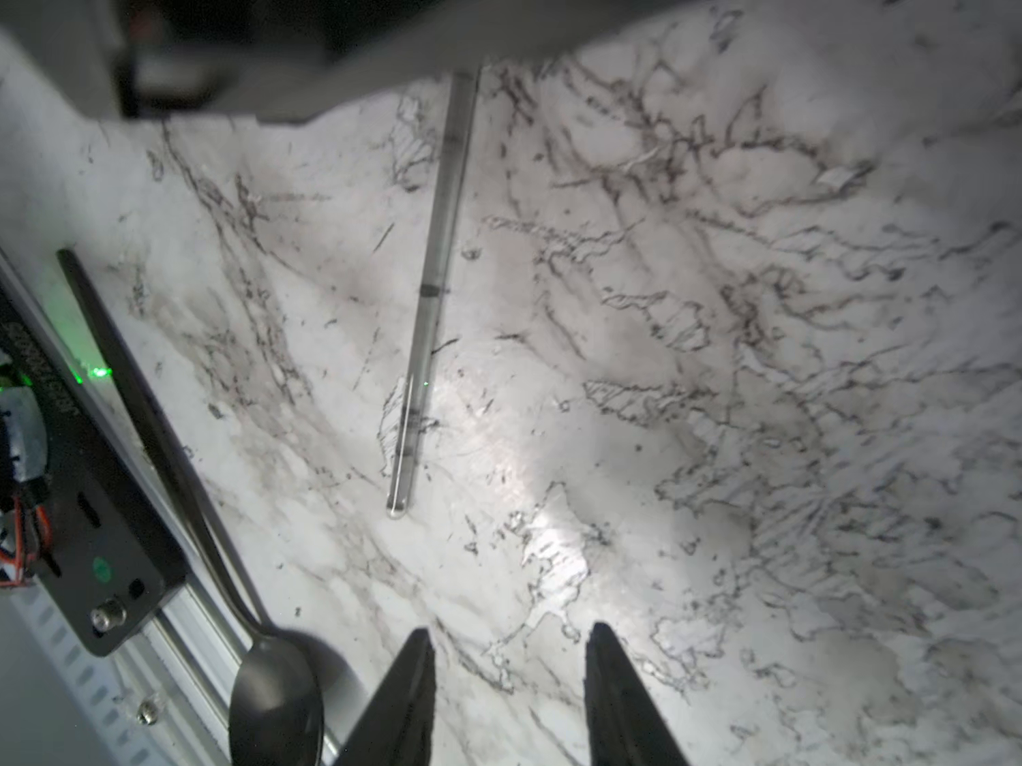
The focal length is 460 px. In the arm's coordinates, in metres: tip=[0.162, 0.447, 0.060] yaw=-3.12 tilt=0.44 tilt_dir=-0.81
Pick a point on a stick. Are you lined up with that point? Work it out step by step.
Stick: pixel (434, 283)
Where the gripper would land: (544, 550)
Error right in the picture ≈ -0.032 m
Error up in the picture ≈ 0.074 m
Picture right, in the arm's axes = (cos(yaw), sin(yaw)) = (cos(-3.12), sin(-3.12)) = (-1.000, -0.022)
Picture up, in the arm's axes = (-sin(yaw), cos(yaw)) = (0.022, -1.000)
Move = error right · picture right + error up · picture up = -0.032 · (-1.000, -0.022) + 0.074 · (0.022, -1.000) = (0.034, -0.073) m
Goal = tip + move = (0.162, 0.447) + (0.034, -0.073) = (0.196, 0.374) m
Length of the move = √(0.034² + (-0.073)²) = 0.081 m
Lined up (within 0.02 m)? 0.081 ≥ 0.02, so no
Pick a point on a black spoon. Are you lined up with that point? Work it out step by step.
Black spoon: pixel (275, 714)
Where the gripper would land: (544, 550)
Error right in the picture ≈ -0.095 m
Error up in the picture ≈ -0.068 m
Picture right, in the arm's axes = (cos(yaw), sin(yaw)) = (cos(-3.12), sin(-3.12)) = (-1.000, -0.022)
Picture up, in the arm's axes = (-sin(yaw), cos(yaw)) = (0.022, -1.000)
Move = error right · picture right + error up · picture up = -0.095 · (-1.000, -0.022) + (-0.068) · (0.022, -1.000) = (0.094, 0.070) m
Goal = tip + move = (0.162, 0.447) + (0.094, 0.070) = (0.256, 0.517) m
Length of the move = √(0.094² + 0.070²) = 0.117 m
Lined up (within 0.02 m)? 0.117 ≥ 0.02, so no
